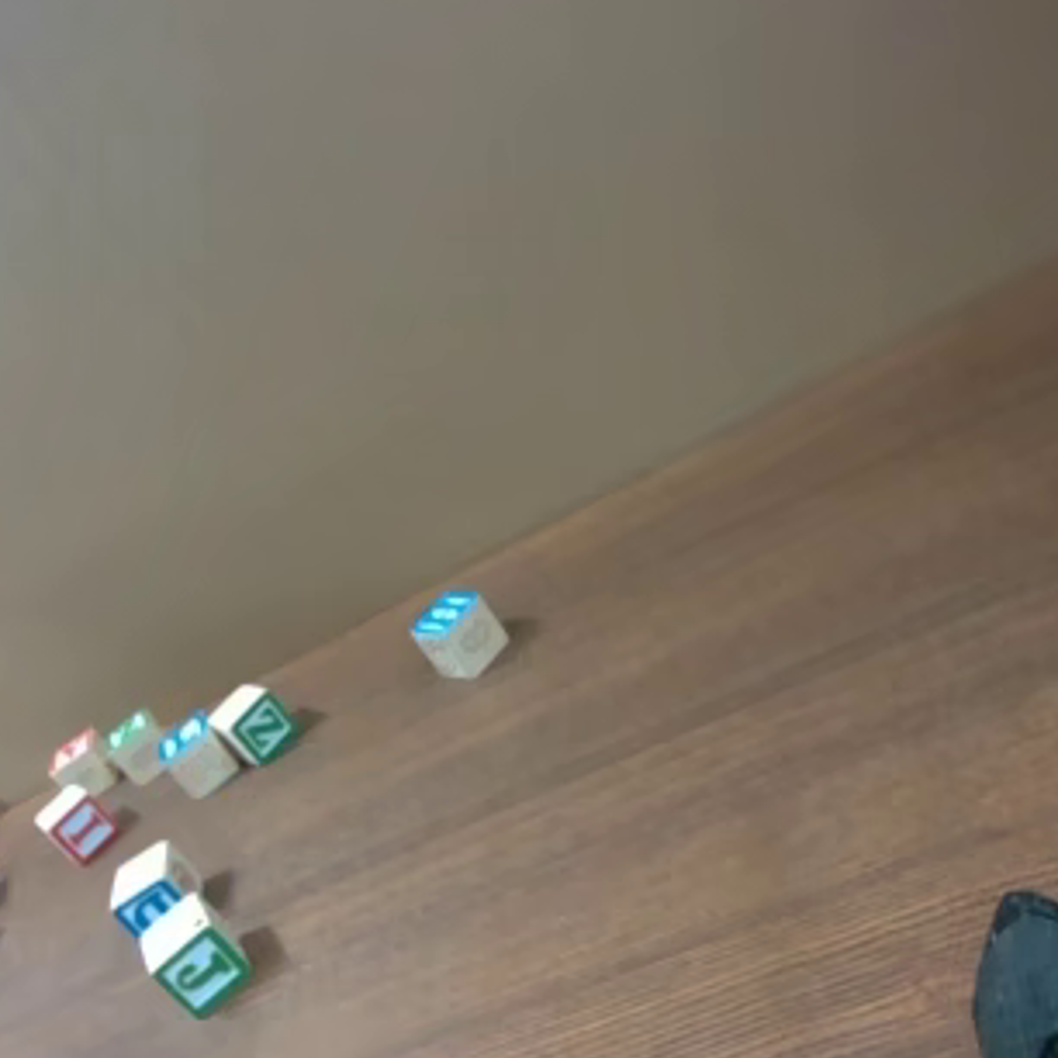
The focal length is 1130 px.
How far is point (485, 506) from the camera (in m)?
0.644
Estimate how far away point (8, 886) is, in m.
0.652
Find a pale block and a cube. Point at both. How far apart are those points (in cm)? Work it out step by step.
Pale block: pixel (153, 879), depth ≈ 49.4 cm
Cube: pixel (191, 952), depth ≈ 43.9 cm
Difference across the image ≈ 3.1 cm
Depth difference = 49.4 − 43.9 = 5.5 cm
Straight-line distance = √(difference across the image² + depth difference²) = √(3.1² + 5.5²) = 6.3 cm
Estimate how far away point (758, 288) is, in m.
0.580
